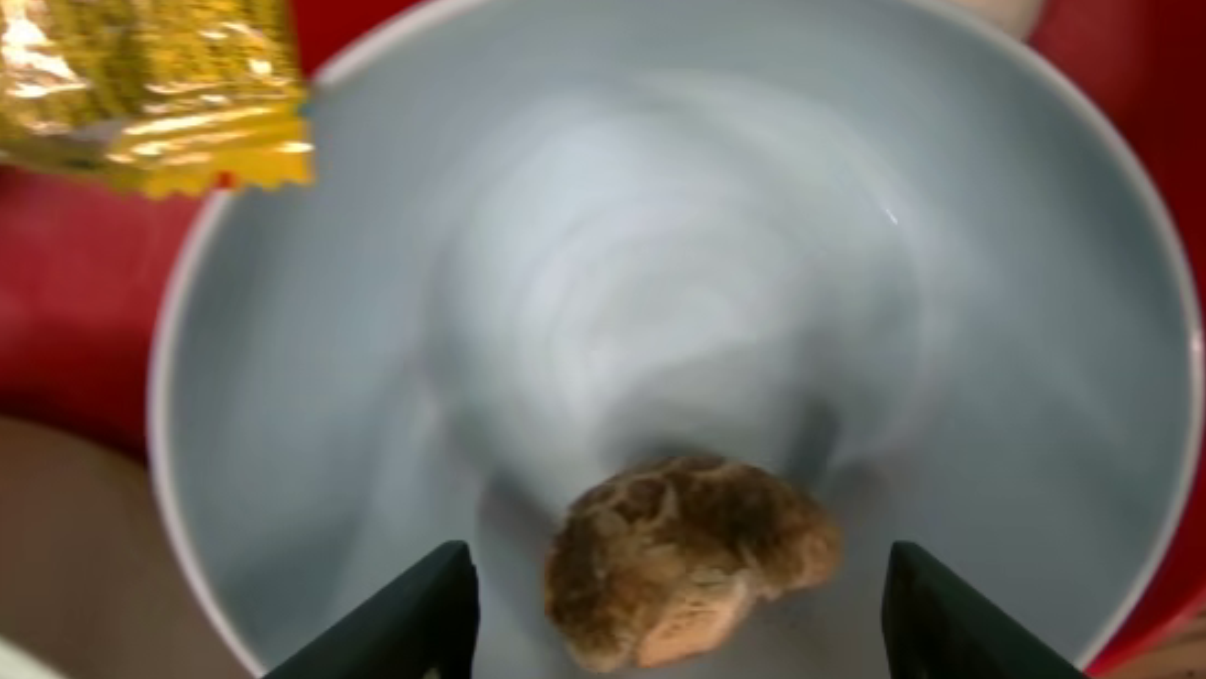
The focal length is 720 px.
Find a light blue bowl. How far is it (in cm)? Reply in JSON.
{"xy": [726, 212], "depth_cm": 11.8}
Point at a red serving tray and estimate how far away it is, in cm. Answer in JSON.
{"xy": [1198, 12], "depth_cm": 10.7}
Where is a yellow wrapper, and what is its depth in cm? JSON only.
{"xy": [140, 62], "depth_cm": 5.9}
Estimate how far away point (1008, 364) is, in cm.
10.6
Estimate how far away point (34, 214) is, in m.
0.115
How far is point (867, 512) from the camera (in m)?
0.131
